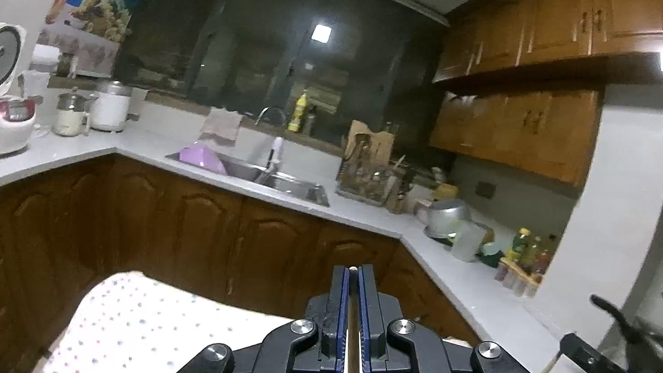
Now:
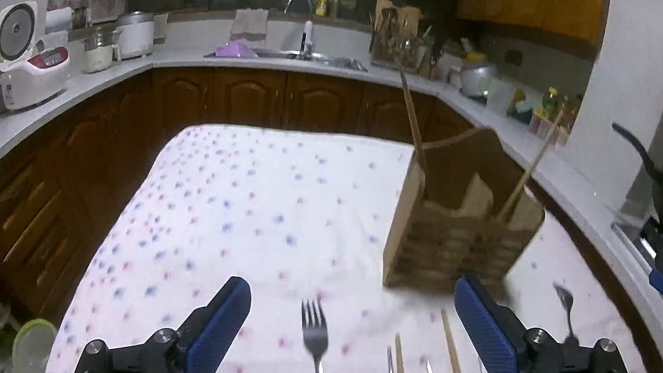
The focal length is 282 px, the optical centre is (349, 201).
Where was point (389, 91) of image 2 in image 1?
[348, 230]
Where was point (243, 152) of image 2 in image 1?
[167, 329]
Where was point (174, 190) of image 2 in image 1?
[90, 367]
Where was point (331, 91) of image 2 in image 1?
[288, 225]
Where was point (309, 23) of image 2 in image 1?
[279, 140]
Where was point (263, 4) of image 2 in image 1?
[241, 102]
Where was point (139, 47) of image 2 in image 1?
[110, 122]
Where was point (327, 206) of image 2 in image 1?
out of view
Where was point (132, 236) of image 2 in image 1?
out of view
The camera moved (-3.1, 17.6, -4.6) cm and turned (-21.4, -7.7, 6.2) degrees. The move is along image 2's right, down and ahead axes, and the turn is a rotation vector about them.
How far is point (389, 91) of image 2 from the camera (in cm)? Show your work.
Same point in image 1: (348, 230)
Lens distortion: too large to triangulate
Depth ≈ 123.4 cm
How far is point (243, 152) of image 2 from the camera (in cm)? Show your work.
Same point in image 1: (167, 329)
Lens distortion: too large to triangulate
Depth ≈ 48.5 cm
